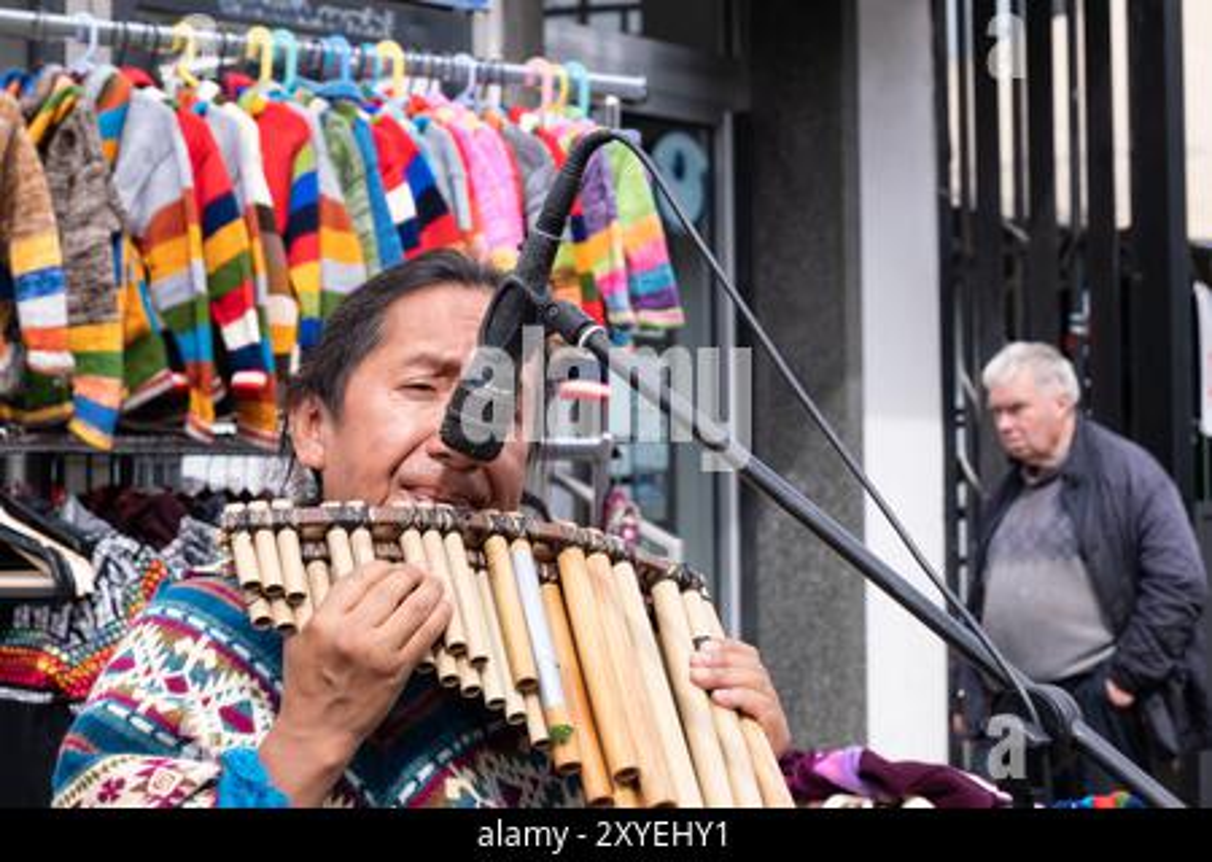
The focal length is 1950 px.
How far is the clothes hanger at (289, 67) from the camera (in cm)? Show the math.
Endpoints: (284, 29), (295, 93)
Physical size ≈ 11.7 cm
Size in pixels = sqrt((295 - 284)^2 + (93 - 29)^2) = 65 px
Depth = focal length * physical size / size in pixels = 1950 * 11.7 / 65 = 351.0 cm
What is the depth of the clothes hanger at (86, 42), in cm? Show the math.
Endpoints: (89, 11), (82, 75)
Physical size ≈ 10.5 cm
Size in pixels = sqrt((89 - 82)^2 + (75 - 11)^2) = 64 px
Depth = focal length * physical size / size in pixels = 1950 * 10.5 / 64 = 319.9 cm
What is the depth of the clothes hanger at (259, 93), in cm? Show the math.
Endpoints: (260, 26), (255, 114)
Physical size ≈ 15.7 cm
Size in pixels = sqrt((260 - 255)^2 + (114 - 26)^2) = 88 px
Depth = focal length * physical size / size in pixels = 1950 * 15.7 / 88 = 347.9 cm
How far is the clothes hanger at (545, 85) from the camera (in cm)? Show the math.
Endpoints: (539, 56), (539, 115)
Physical size ≈ 11.5 cm
Size in pixels = 115 - 56 = 59 px
Depth = focal length * physical size / size in pixels = 1950 * 11.5 / 59 = 380.1 cm
